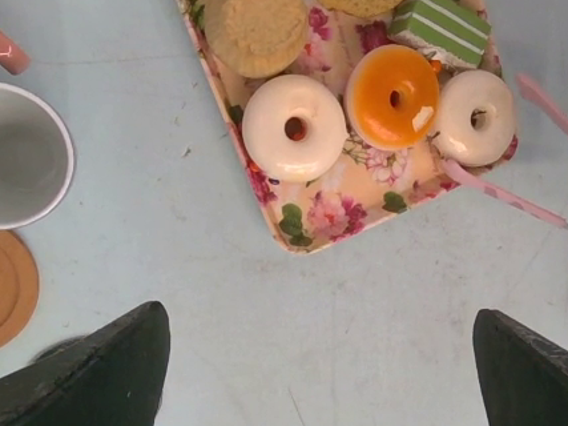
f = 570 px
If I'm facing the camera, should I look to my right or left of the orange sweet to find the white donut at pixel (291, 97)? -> right
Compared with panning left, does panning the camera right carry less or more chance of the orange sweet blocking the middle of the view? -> more
